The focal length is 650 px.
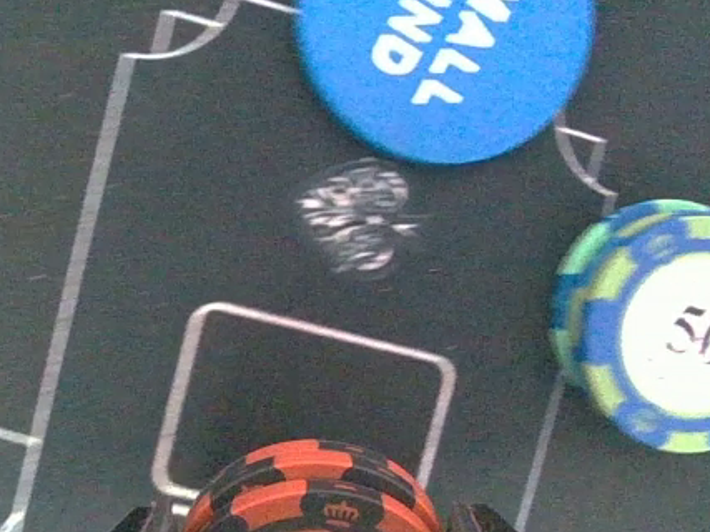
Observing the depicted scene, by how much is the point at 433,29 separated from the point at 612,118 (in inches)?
1.45

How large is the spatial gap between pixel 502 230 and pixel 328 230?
0.101 feet

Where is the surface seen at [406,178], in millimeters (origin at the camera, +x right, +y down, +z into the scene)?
(8, -15, 114)

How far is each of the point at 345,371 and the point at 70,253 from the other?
1.96 inches

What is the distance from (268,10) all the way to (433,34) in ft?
0.089

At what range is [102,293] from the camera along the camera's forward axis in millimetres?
104

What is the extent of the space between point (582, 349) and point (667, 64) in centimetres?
5.4

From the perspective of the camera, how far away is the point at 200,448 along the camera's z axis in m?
0.107

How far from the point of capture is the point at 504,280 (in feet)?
0.385

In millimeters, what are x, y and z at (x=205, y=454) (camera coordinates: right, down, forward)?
(-25, 32, 107)

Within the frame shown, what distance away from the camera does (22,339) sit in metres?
0.101

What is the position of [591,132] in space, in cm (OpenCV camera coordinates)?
(4.1, -2.3, 12.0)

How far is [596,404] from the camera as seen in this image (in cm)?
11.3

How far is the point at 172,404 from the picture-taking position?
0.348ft

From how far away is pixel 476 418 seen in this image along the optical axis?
0.383 ft

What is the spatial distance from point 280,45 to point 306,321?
0.151 ft

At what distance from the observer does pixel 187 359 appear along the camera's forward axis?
4.19 inches

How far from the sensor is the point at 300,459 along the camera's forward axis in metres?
0.090
